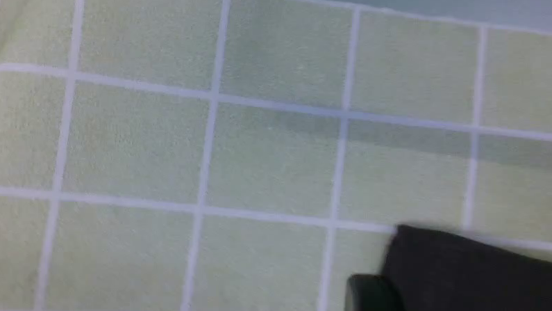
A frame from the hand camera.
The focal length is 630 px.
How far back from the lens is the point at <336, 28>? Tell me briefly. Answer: Close to 222mm.
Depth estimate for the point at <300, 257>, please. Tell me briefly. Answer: 213mm from the camera.
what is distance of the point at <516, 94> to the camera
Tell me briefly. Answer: Roughly 228mm from the viewpoint.
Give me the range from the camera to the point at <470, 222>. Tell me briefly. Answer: 221mm or so.
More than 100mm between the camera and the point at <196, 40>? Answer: yes
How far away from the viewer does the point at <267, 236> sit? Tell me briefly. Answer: 212mm.
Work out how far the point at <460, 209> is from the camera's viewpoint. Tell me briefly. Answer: Depth: 221mm.
